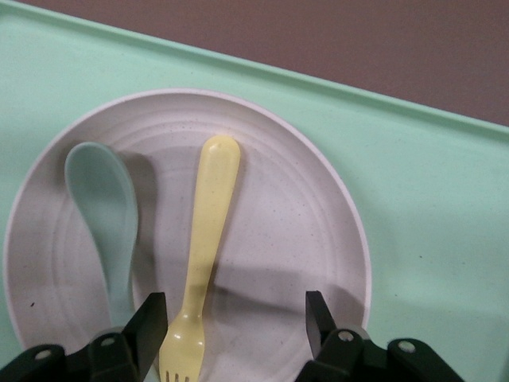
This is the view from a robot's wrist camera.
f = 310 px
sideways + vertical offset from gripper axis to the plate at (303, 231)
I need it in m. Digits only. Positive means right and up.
(0.037, 0.037)

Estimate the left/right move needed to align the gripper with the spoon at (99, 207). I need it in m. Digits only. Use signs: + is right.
-0.077

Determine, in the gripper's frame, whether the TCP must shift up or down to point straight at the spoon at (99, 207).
up

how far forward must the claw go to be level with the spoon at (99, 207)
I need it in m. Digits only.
0.015

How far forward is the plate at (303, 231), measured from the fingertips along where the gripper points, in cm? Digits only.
1.1

